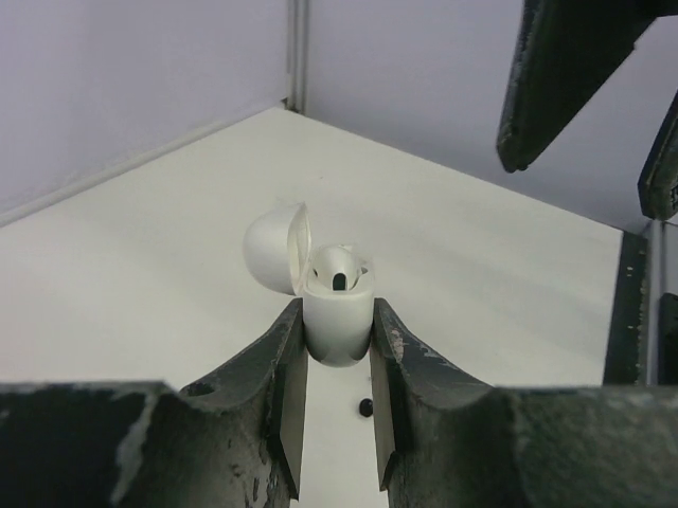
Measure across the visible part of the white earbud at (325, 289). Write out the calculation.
Actual size ≈ 4.8 cm
Edge pixels: (269, 213), (368, 348)
Apparent size = √((368 - 269)² + (348 - 213)²) = 167 px
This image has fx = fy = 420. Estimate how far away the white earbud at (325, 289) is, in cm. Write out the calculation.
Distance from the camera = focal length × actual size / apparent size = 420 × 4.8 / 167 = 12.1 cm
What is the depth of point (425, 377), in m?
0.081
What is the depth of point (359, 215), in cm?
61.2
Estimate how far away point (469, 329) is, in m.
0.466
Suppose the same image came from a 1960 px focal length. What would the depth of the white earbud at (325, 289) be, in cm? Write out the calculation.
Distance from the camera = focal length × actual size / apparent size = 1960 × 4.8 / 167 = 56.3 cm
